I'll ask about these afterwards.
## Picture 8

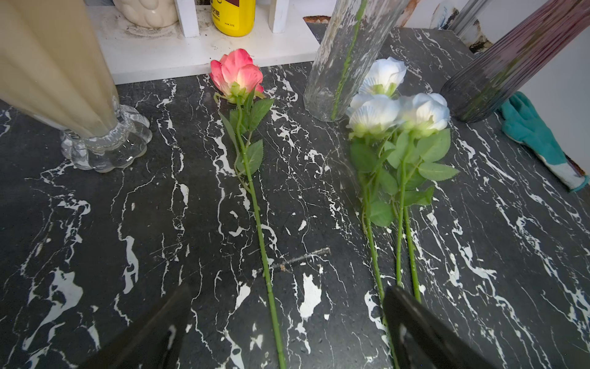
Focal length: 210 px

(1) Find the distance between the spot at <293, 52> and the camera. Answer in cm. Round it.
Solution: About 38 cm from the camera.
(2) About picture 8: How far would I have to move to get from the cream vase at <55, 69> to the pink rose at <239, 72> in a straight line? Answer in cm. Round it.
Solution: Roughly 18 cm in a straight line.
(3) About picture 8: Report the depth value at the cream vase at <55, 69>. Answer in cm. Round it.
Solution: 14 cm, roughly.
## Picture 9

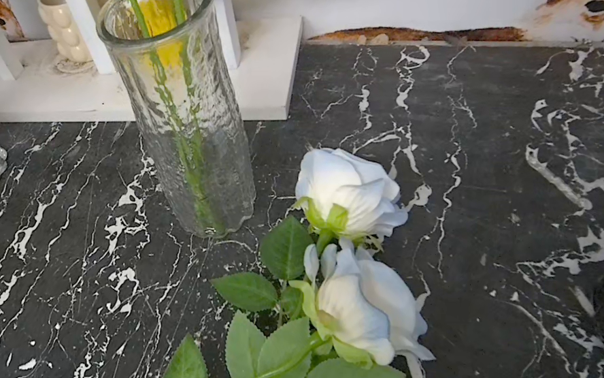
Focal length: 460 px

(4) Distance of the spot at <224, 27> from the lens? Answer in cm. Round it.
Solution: About 48 cm from the camera.
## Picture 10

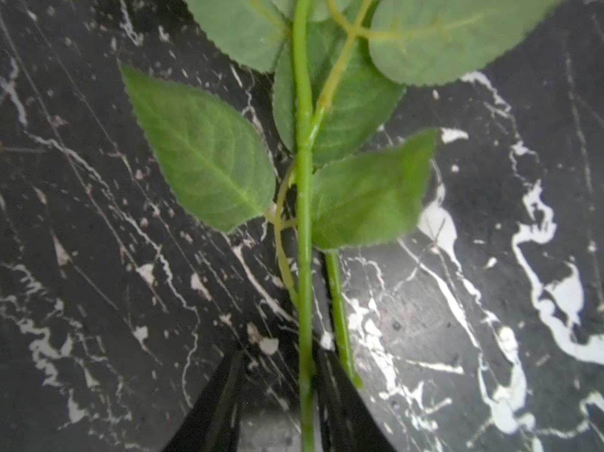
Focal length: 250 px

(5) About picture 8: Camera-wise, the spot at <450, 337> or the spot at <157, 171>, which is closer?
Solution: The spot at <450, 337> is closest.
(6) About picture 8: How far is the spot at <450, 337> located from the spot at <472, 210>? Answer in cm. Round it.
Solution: Around 36 cm.
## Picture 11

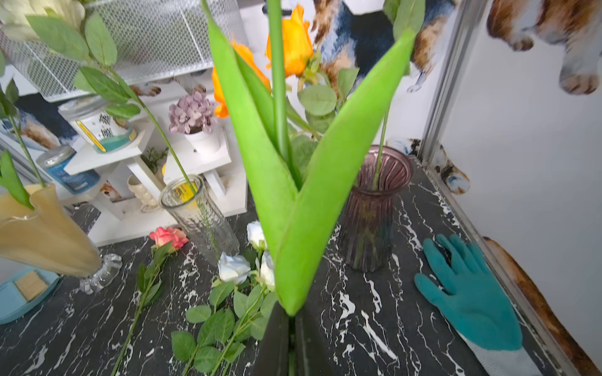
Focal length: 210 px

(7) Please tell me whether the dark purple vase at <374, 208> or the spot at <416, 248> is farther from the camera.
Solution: Looks like the spot at <416, 248>.
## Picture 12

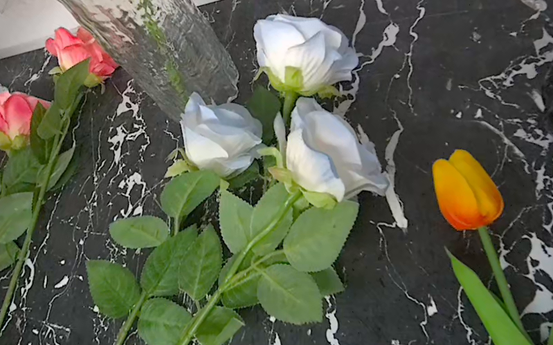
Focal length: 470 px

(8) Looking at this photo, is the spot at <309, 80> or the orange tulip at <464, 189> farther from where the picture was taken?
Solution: The spot at <309, 80> is further.
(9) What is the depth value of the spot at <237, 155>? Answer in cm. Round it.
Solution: Depth: 34 cm.
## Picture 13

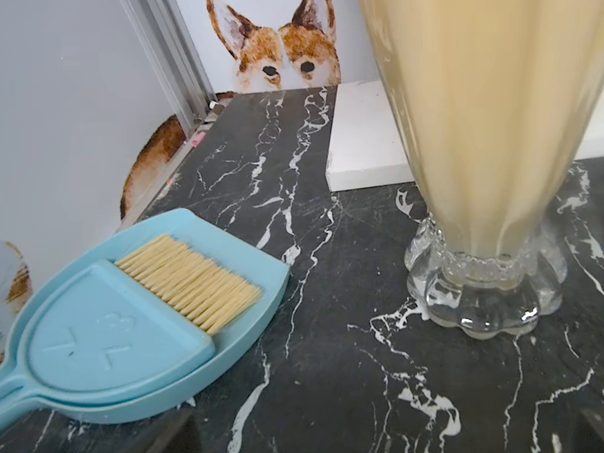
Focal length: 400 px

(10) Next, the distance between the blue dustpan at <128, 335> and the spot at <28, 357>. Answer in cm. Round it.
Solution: Somewhere around 5 cm.
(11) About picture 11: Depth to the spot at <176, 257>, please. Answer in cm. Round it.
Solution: 52 cm, roughly.
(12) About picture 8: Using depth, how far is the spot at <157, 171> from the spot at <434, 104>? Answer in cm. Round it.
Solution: About 39 cm.
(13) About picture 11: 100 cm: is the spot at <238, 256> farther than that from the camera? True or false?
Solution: False
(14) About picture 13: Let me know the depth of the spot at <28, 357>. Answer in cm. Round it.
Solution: Around 24 cm.
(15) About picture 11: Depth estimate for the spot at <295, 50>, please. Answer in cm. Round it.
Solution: Maybe 25 cm.
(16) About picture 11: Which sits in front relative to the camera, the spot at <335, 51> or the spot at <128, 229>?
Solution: The spot at <335, 51> is closest.
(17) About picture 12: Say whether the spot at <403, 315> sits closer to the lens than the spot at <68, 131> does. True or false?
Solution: True
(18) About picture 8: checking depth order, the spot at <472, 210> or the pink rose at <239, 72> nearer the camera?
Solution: The pink rose at <239, 72> is in front.
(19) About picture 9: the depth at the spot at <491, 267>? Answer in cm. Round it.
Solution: It's 38 cm away.
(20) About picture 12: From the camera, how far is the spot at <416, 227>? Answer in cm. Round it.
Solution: The spot at <416, 227> sits about 34 cm away.
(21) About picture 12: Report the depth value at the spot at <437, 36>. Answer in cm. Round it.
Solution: 38 cm.
